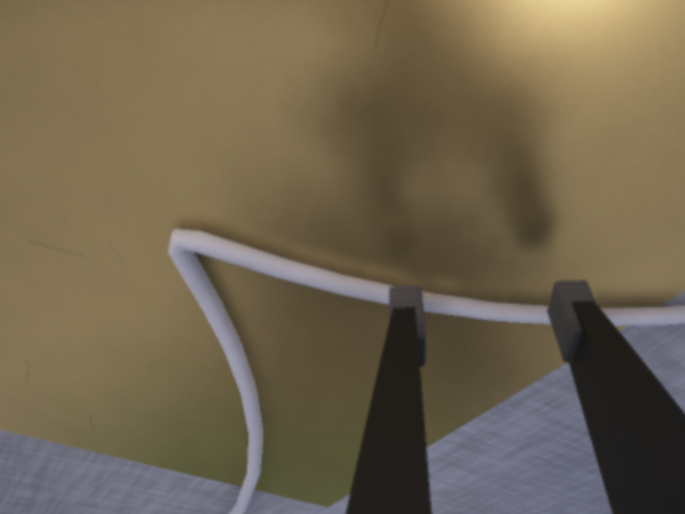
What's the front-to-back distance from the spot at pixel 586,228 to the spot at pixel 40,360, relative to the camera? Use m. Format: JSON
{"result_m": 0.043}
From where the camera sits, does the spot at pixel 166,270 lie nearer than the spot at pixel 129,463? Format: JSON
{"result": true}
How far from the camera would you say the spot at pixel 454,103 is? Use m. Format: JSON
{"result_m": 0.102}
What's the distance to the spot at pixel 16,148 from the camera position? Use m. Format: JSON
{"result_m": 0.113}
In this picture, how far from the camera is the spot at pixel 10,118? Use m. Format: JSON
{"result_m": 0.108}
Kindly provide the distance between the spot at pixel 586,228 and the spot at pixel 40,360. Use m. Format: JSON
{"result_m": 0.165}
